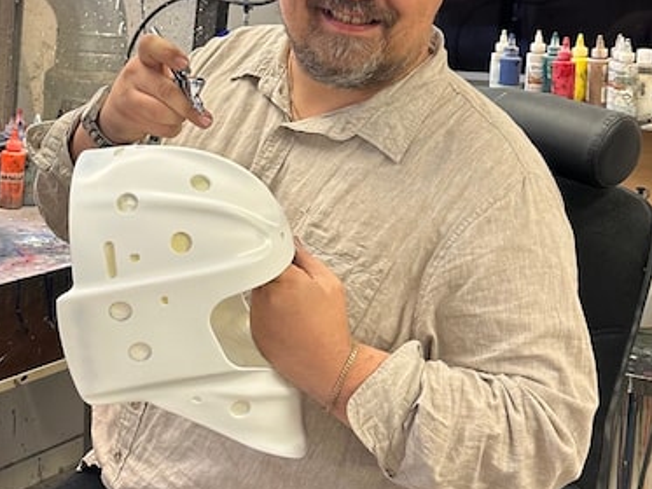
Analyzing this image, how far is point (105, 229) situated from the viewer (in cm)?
128

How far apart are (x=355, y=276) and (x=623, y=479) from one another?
98 cm

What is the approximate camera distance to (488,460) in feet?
4.33

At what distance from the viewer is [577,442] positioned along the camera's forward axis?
4.52 ft

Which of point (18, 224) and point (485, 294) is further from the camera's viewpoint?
point (18, 224)

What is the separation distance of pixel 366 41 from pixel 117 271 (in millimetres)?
414

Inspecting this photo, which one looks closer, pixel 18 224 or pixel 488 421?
pixel 488 421

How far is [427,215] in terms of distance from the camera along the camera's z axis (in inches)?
57.5

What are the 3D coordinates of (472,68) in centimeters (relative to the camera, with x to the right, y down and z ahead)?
(43, -52, 393)

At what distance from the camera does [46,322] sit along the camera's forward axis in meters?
1.97

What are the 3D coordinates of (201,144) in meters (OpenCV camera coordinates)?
(-0.16, -0.13, 1.66)

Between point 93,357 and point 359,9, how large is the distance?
0.49 metres

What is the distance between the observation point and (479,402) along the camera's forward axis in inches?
52.0

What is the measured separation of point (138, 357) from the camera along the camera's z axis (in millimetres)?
1293

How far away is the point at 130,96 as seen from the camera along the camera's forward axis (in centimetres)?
156

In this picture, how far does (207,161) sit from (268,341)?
0.19 meters

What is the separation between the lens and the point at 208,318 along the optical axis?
50.5 inches

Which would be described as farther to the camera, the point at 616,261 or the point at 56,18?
the point at 56,18

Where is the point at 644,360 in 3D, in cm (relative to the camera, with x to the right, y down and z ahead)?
(51, 19, 218)

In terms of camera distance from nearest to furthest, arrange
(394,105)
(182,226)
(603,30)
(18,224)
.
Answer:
(182,226)
(394,105)
(18,224)
(603,30)

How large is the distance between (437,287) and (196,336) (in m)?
0.28

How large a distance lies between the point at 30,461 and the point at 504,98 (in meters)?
1.86

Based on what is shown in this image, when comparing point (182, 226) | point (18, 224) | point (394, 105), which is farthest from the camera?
point (18, 224)
